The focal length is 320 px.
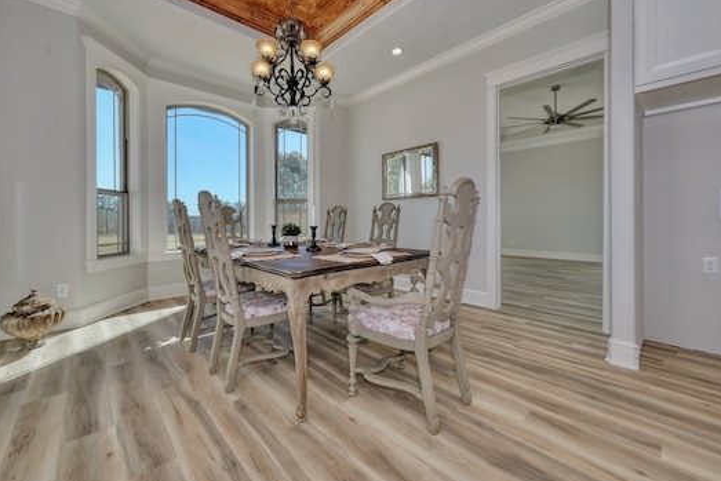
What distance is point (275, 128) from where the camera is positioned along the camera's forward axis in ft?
15.6

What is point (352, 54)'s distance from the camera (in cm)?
360

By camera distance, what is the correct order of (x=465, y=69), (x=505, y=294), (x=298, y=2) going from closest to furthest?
(x=298, y=2) → (x=465, y=69) → (x=505, y=294)

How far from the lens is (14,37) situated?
2397 millimetres

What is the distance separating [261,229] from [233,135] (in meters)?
1.44

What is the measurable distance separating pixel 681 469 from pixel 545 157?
7.35 m

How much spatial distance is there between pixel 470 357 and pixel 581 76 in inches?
168

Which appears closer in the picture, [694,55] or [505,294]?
[694,55]

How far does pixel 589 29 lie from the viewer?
8.94ft

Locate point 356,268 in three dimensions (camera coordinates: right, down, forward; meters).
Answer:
(-0.03, 0.15, 1.85)

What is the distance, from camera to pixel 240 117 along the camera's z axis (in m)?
4.54

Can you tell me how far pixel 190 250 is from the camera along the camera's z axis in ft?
7.45

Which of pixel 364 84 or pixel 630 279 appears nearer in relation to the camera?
pixel 630 279

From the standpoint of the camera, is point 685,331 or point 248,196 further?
point 248,196

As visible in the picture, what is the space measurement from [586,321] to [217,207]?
132 inches

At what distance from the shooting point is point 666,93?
2.10 m

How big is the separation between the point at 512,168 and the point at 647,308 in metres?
6.02

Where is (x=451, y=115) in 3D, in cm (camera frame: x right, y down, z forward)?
(106, -148, 371)

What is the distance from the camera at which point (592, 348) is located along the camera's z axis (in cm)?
252

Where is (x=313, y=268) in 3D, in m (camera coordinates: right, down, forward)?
(-0.26, 0.14, 1.72)

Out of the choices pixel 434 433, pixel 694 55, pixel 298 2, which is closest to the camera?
pixel 434 433

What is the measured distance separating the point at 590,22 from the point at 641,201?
5.21ft

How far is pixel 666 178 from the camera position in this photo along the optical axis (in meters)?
2.49
